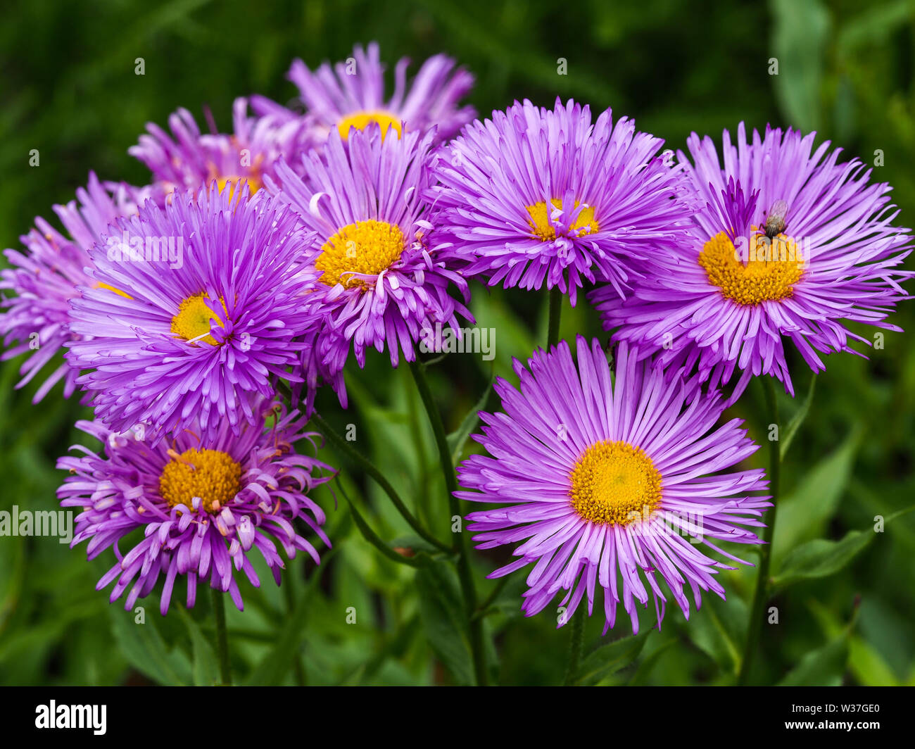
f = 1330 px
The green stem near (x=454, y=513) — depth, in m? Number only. 0.21
